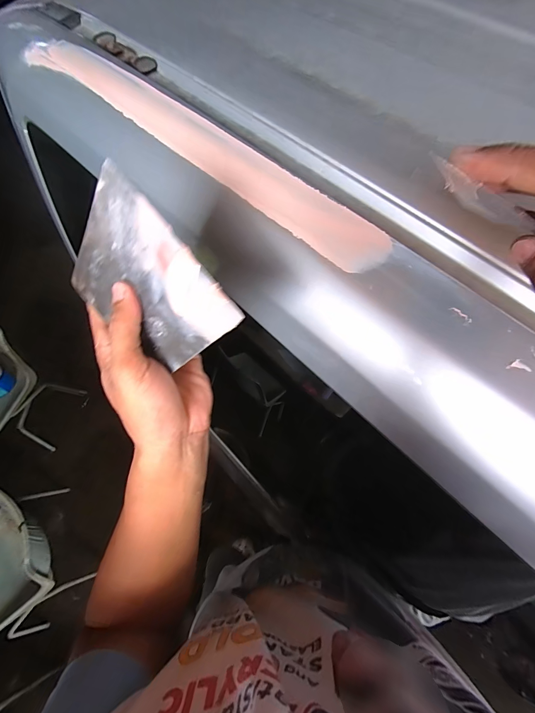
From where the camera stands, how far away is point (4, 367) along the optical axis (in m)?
1.739

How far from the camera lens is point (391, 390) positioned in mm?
289

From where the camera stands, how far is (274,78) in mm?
446

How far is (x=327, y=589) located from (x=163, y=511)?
0.728 ft

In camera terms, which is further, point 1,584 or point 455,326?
point 1,584

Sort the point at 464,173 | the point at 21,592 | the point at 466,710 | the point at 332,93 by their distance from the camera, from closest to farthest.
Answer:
the point at 464,173, the point at 466,710, the point at 332,93, the point at 21,592

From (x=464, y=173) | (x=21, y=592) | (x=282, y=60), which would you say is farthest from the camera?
(x=21, y=592)

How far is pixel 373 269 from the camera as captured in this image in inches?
11.46

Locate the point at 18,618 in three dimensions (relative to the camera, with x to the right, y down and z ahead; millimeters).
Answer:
(-1046, 1102, 1367)

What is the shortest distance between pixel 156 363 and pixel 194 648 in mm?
229

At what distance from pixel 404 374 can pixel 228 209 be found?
243mm

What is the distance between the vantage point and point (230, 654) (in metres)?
0.237

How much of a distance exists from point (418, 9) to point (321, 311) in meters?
0.617

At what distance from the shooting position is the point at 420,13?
21.14 inches

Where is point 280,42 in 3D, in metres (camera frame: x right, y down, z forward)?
(0.019, -0.473, 0.490)

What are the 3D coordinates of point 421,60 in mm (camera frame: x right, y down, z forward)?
(225, -432, 475)

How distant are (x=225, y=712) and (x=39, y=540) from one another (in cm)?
153.3

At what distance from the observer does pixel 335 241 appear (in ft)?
1.013

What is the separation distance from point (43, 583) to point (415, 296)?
185.4cm

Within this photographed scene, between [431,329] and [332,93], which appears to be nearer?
[431,329]

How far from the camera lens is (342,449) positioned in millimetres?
614

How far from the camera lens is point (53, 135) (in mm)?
536

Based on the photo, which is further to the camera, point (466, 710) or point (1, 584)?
point (1, 584)
